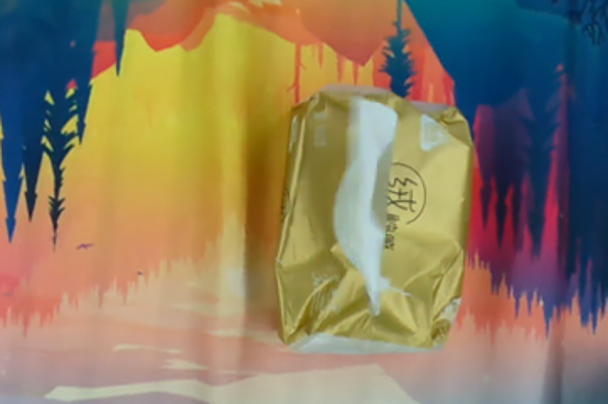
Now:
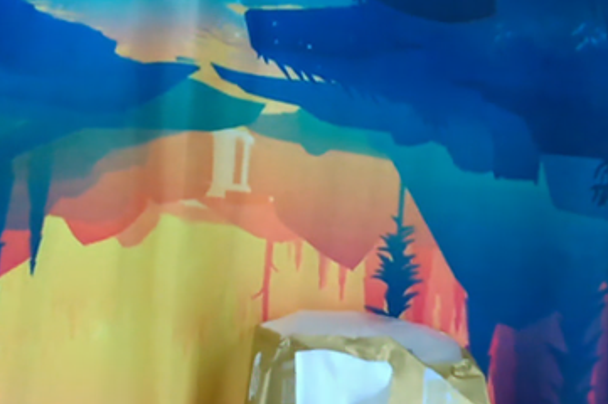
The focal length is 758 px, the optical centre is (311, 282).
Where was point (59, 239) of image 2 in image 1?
[137, 48]
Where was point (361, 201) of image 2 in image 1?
[367, 10]
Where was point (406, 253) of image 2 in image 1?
[405, 51]
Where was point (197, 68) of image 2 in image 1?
out of view
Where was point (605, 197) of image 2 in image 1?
out of view
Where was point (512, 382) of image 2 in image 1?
[492, 149]
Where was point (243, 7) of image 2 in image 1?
out of view
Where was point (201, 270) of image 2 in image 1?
[246, 67]
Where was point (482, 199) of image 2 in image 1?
[462, 5]
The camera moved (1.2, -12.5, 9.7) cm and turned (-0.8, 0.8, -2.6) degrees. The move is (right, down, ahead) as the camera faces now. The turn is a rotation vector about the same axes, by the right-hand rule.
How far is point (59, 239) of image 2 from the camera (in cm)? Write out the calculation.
In image 1: (137, 48)
Lens distortion: small
Without the rotation = (137, 48) rotated by (0.8, -0.8, 2.6) degrees = (136, 28)
Parallax in y = 28 - 239 = -211 px
Pixels from centre = 28 - 282 = -254 px
Depth = (focal length * move down - pixels from centre * move ahead) / parallax = (758 * (-12.5) - (-254) * 9.7) / (-211) = (-9475 - (-2463.8)) / (-211) = -7011.2 / (-211) = 33.2 cm
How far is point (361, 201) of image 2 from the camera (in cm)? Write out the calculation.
In image 1: (367, 10)
Lens distortion: small
Without the rotation = (367, 10) rotated by (0.8, -0.8, 2.6) degrees = (369, 1)
Parallax in y = 1 - 201 = -200 px
Pixels from centre = 1 - 282 = -281 px
Depth = (focal length * move down - pixels from centre * move ahead) / parallax = (758 * (-12.5) - (-281) * 9.7) / (-200) = (-9475 - (-2725.7)) / (-200) = -6749.3 / (-200) = 33.7 cm
